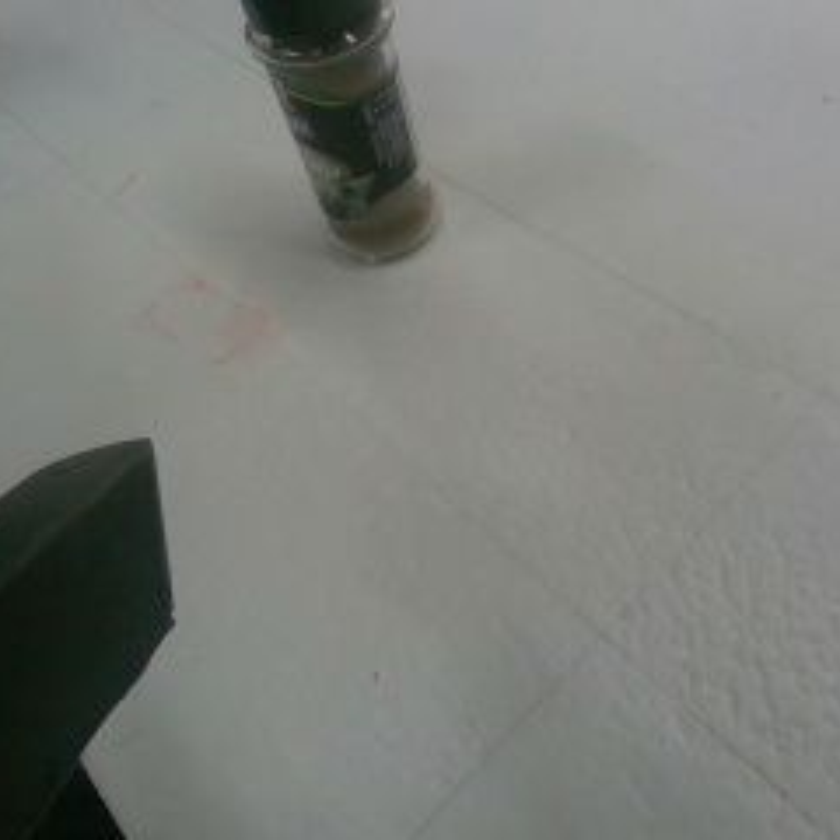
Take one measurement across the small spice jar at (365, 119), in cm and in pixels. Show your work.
Physical size ≈ 3.6 cm
Edges: (290, 135), (407, 111)
Size in the image = √((407 - 290)² + (135 - 111)²) = 119 px
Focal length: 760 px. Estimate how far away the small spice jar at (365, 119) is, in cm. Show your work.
Depth = focal length · physical size / size in the image = 760 · 3.6 / 119 = 23.0 cm
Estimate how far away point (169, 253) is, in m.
0.286
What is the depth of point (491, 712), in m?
0.176
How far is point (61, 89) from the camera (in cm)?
36.6
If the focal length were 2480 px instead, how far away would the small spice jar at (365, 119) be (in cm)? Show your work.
Depth = focal length · physical size / size in the image = 2480 · 3.6 / 119 = 75.0 cm
